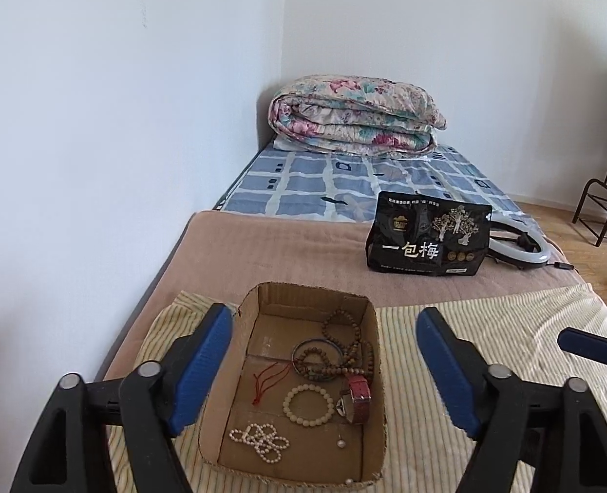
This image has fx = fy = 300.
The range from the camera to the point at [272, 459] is 0.263 m.
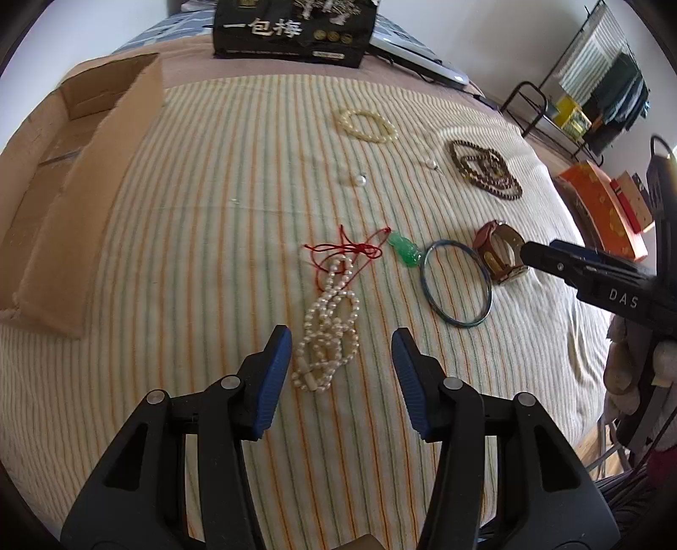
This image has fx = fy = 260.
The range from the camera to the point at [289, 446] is 0.111 m.
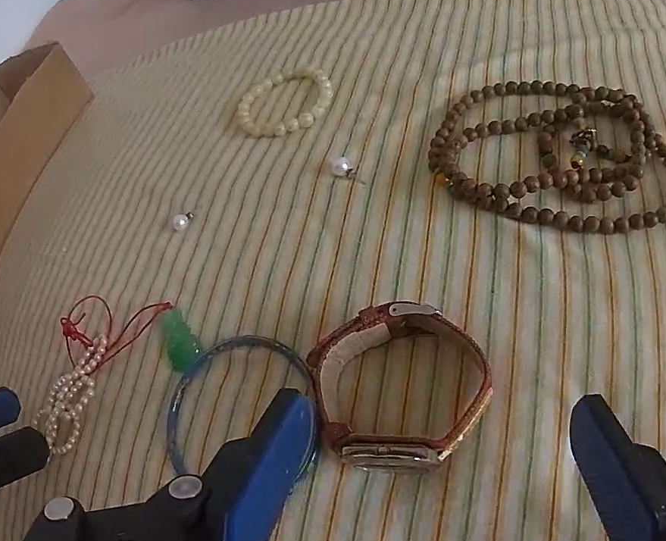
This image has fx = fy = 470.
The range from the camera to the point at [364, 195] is 0.207 m.
